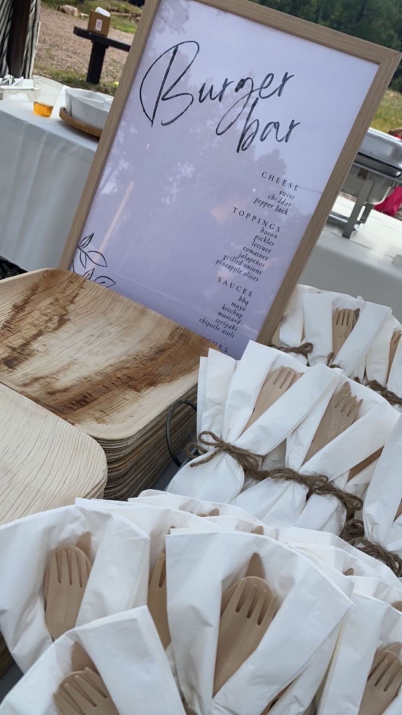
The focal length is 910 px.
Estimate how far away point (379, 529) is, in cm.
67.2
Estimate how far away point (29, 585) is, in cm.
57.0
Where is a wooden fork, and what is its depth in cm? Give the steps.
Position in the image: (242, 625)
Opposite edges: (214, 693), (259, 579)
Apparent size = sqrt((259 - 214)**2 + (693 - 579)**2) = 123 px
Actual size ~ 7.5 cm
Distance = focal length * actual size / apparent size = 910 * 7.5 / 123 = 55.5 cm
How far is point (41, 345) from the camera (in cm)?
82.0
